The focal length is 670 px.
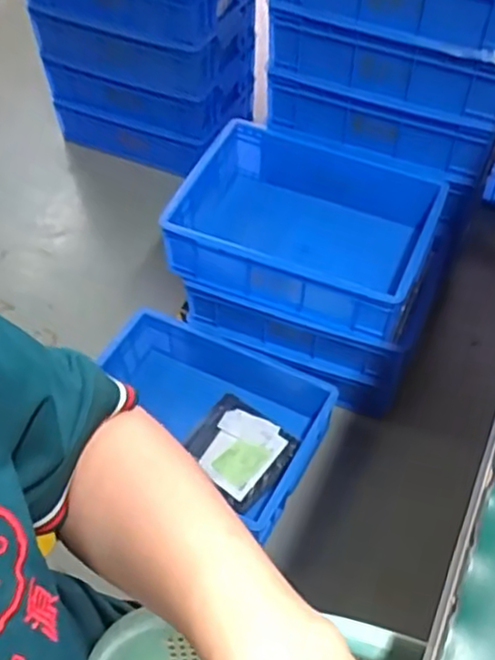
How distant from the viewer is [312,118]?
1.222 meters

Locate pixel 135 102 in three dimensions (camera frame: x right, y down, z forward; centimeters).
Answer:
(-23.9, -47.9, 158.2)

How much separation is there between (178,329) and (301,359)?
24.2cm

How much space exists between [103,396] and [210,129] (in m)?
1.314

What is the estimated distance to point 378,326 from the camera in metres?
1.054

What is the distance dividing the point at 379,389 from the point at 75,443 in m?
0.901

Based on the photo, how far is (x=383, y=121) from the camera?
3.785ft

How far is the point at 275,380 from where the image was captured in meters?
1.214

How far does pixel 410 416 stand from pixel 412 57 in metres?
0.573

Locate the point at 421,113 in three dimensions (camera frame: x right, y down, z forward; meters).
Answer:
(0.278, -0.330, 1.119)

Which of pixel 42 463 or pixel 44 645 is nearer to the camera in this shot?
pixel 44 645

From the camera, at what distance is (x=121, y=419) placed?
1.086ft

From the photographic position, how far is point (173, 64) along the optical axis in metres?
1.475

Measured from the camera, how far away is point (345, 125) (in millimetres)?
1197

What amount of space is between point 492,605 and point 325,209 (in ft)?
3.490

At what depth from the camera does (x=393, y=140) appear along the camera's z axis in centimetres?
116.6

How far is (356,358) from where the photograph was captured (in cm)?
113.4

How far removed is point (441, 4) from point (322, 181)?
13.48 inches

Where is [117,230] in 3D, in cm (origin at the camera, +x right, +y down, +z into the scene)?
(-34.7, -25.2, 190.2)
